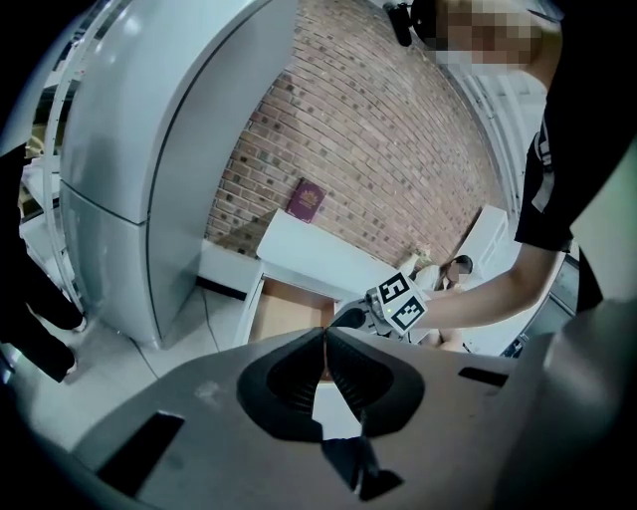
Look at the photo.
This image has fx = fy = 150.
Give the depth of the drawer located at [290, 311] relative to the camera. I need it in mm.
around 561 millimetres

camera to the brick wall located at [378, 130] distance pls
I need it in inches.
around 30.2 inches

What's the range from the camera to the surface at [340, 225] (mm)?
around 1019 millimetres

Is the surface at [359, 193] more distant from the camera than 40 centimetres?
yes

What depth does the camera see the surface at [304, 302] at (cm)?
around 59.2 centimetres

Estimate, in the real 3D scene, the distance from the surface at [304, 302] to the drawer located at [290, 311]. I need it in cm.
around 6.6 centimetres

